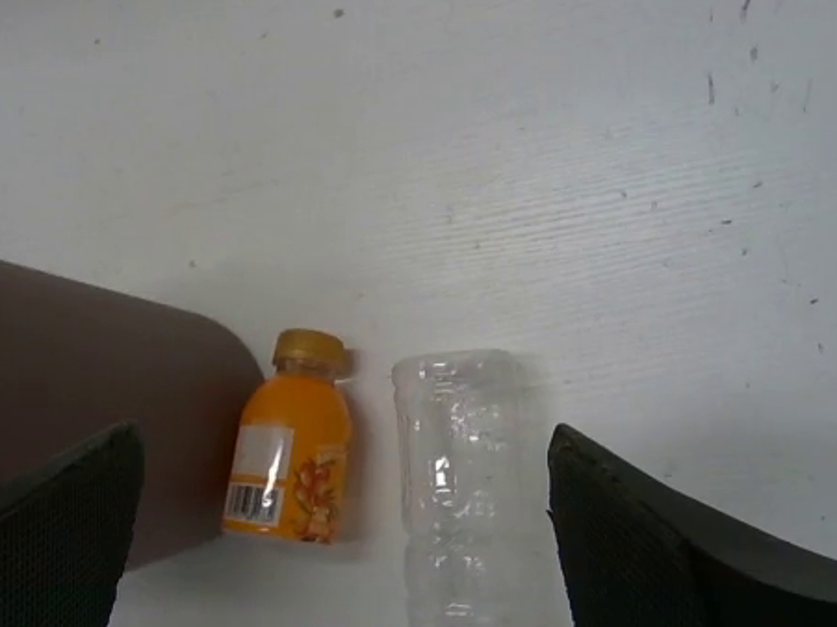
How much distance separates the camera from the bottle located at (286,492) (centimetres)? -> 37.3 cm
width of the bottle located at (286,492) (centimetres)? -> 6.0 cm
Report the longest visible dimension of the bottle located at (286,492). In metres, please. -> 0.116 m
